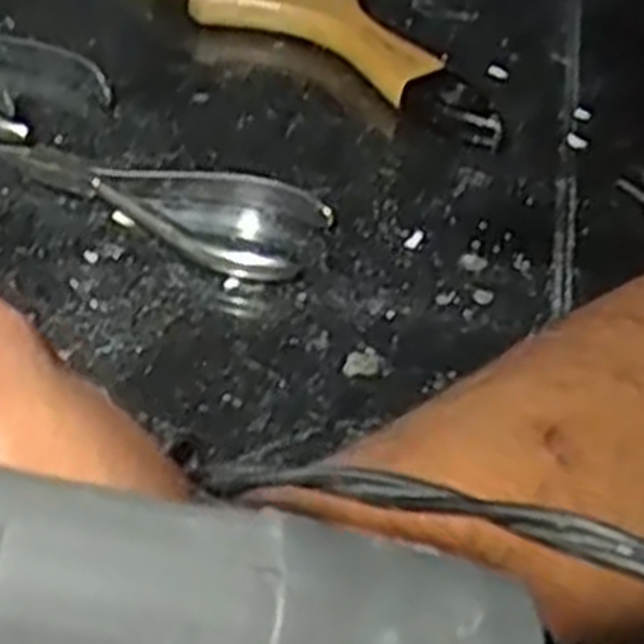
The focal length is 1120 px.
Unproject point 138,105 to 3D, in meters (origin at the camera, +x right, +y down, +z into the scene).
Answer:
(-0.073, -0.086, 0.441)

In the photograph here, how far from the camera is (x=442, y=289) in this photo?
1.223ft

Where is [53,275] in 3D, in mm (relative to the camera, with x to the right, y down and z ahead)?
(-87, -15, 355)

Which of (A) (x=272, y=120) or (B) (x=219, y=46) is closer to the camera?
(A) (x=272, y=120)

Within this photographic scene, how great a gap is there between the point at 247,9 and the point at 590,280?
0.645 ft

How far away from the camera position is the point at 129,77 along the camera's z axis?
18.04 inches

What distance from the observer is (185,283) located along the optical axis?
1.180ft

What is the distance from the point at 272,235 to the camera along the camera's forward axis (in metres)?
0.380

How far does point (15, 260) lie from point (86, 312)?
3.5 cm

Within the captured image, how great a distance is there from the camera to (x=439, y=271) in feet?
1.255

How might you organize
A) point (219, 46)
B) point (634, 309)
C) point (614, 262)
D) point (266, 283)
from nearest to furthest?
point (634, 309), point (266, 283), point (614, 262), point (219, 46)

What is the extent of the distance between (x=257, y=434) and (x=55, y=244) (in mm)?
107

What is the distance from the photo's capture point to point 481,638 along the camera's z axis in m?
0.130

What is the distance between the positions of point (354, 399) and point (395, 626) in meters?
0.203

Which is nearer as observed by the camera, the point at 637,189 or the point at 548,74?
the point at 637,189

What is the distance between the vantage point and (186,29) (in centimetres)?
50.5

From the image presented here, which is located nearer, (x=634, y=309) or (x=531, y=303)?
(x=634, y=309)

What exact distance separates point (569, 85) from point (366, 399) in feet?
0.734

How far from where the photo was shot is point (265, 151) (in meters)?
0.430

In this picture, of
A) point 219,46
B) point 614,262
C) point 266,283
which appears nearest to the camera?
point 266,283

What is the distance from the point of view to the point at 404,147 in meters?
0.440

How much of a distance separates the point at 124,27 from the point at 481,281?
0.690 feet

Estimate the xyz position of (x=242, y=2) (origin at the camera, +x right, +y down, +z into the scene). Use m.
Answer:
(-0.035, -0.138, 0.484)
